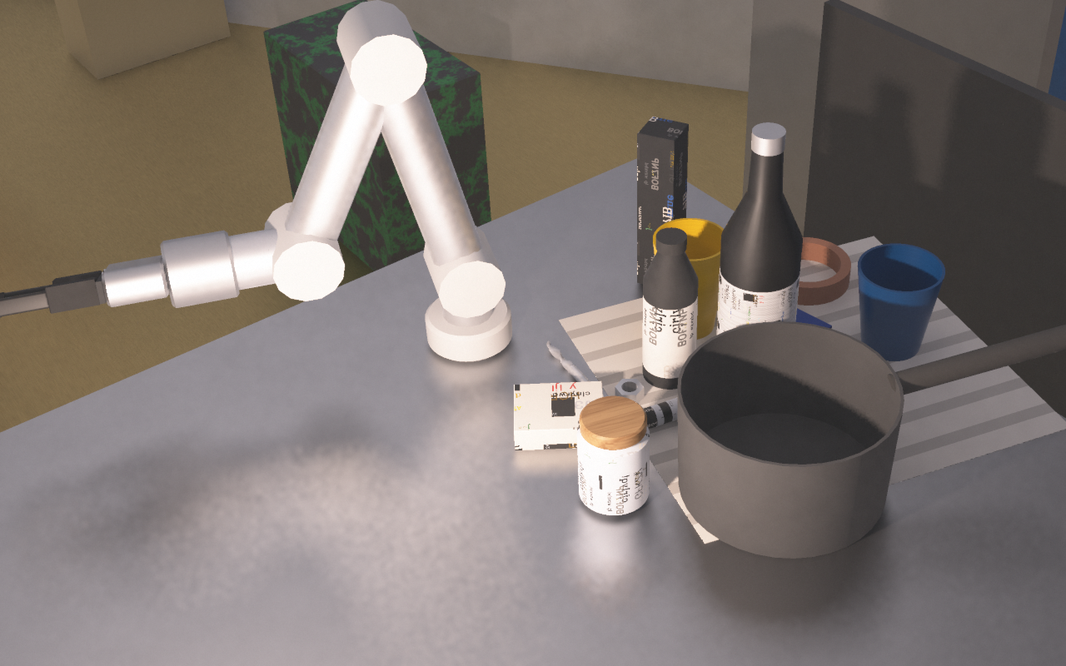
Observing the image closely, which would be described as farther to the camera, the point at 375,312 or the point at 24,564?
the point at 375,312

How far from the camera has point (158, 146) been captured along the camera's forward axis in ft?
12.312

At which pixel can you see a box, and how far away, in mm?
(660,182), 1496 mm

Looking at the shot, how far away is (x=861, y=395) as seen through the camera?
1335 millimetres

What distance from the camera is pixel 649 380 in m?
1.451

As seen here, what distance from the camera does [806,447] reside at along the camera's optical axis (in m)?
1.363

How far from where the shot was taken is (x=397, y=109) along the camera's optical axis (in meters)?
1.312

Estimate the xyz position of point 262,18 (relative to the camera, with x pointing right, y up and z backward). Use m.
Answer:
(-0.819, 0.953, -4.275)

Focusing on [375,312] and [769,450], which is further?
[375,312]

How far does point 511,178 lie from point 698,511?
2334 millimetres

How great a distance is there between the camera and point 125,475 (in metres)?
1.381

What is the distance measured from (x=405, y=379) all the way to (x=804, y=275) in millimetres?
468

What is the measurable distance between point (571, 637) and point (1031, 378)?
36.36 inches

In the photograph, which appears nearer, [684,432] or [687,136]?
[684,432]

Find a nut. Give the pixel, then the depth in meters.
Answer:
(630, 390), 1.444 meters

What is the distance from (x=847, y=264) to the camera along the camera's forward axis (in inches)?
61.50

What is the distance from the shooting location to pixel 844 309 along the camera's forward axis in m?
1.538

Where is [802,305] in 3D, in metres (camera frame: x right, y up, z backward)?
(0.295, 0.030, -1.546)

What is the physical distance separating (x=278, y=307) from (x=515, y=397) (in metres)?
1.842
